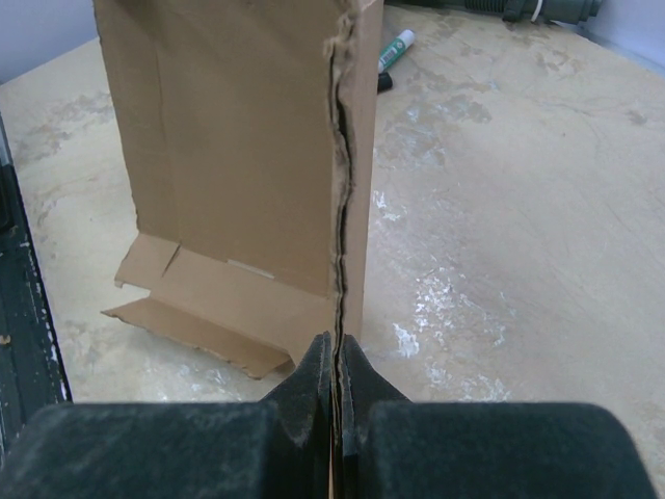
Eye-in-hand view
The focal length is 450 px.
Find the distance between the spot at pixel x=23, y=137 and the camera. 67.1 cm
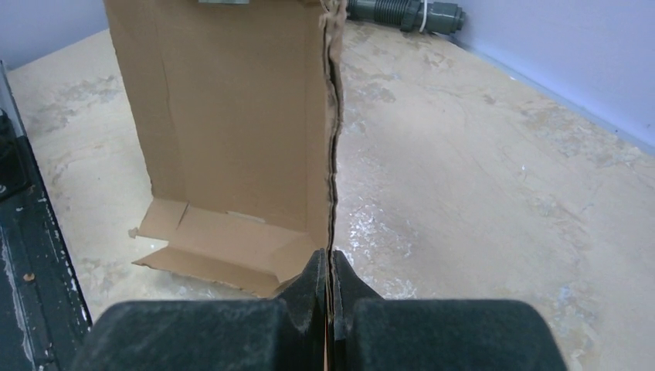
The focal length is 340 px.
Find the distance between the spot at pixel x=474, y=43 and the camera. 61.8 cm
